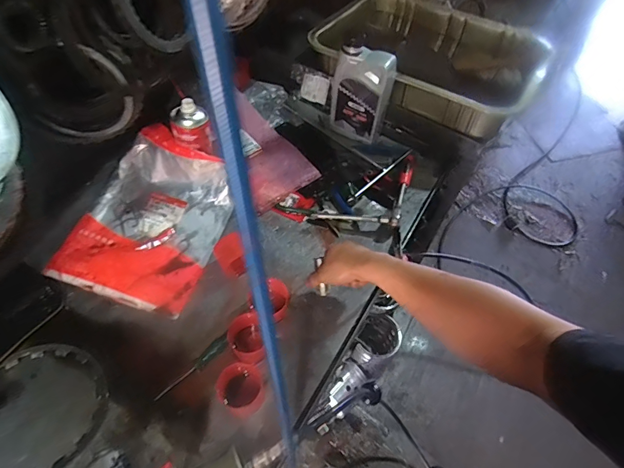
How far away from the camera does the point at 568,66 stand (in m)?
1.87

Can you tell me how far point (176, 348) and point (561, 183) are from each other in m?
1.84

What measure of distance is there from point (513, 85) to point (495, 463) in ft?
3.88

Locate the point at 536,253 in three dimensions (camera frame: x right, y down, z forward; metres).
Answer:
(0.903, 0.077, 1.656)

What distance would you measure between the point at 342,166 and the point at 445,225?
1.05 meters

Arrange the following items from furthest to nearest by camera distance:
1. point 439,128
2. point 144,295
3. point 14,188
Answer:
point 439,128
point 144,295
point 14,188

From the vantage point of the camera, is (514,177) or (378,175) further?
(514,177)

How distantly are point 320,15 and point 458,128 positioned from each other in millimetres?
558

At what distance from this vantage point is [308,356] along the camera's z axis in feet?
2.20

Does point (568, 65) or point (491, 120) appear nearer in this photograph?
point (491, 120)

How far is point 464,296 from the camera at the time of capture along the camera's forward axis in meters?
0.48

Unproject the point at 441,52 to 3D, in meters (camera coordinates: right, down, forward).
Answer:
(0.345, -0.484, 1.099)

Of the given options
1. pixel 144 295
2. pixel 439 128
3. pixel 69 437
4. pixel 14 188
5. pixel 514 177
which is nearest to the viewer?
pixel 14 188

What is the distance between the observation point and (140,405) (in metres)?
0.61

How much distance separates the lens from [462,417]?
1.40 m

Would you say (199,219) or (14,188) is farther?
(199,219)

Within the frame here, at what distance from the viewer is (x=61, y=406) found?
1.955 ft

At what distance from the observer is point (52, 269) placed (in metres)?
0.71

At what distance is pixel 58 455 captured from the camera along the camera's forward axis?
560 mm

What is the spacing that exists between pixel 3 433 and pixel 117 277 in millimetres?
260

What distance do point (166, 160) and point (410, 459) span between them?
1119 mm

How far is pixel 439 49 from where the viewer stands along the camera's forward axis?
1.09 meters

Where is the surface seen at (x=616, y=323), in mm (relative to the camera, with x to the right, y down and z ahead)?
(1074, 314, 1453)
